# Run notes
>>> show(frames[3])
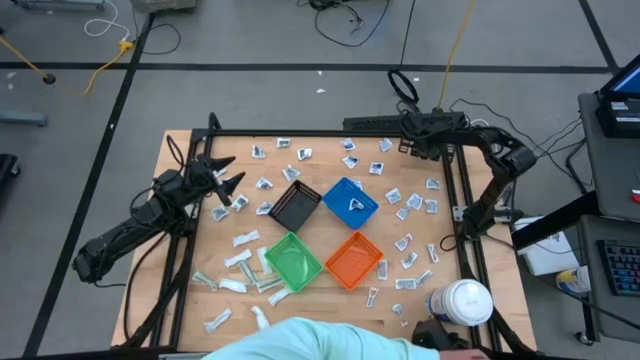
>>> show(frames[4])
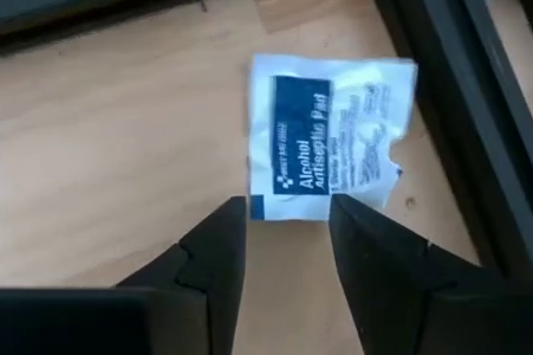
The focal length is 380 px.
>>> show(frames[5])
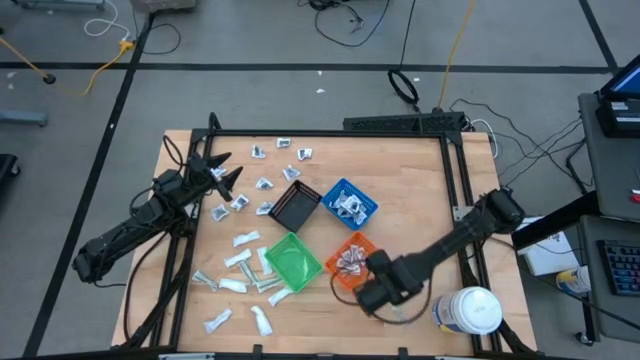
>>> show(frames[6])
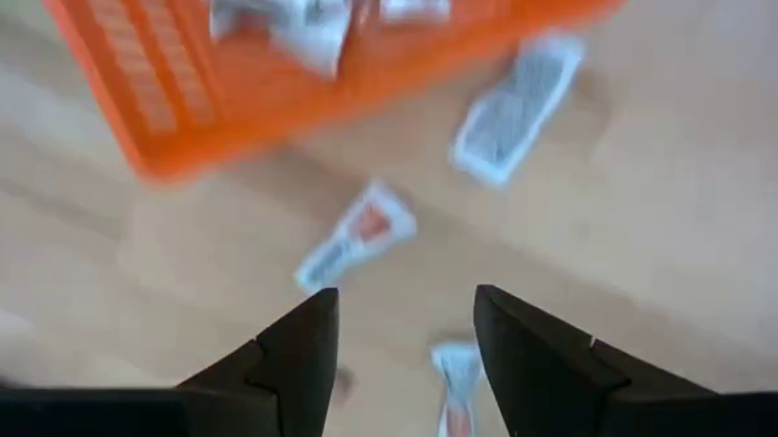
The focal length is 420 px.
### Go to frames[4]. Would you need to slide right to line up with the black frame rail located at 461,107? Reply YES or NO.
YES

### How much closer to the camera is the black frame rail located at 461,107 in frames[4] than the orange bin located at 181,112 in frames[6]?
0.040 meters

